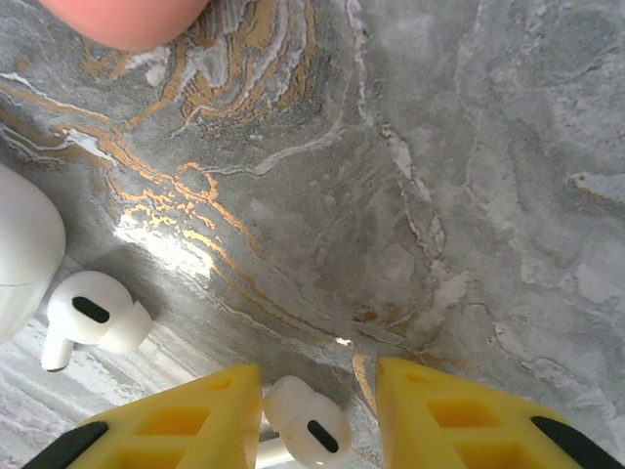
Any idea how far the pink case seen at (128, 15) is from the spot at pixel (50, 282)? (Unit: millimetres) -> 61 mm
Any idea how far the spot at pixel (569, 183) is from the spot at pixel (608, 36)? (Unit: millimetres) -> 26 mm
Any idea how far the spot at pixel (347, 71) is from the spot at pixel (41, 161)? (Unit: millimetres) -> 69 mm
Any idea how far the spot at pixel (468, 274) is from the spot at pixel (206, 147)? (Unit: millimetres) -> 62 mm
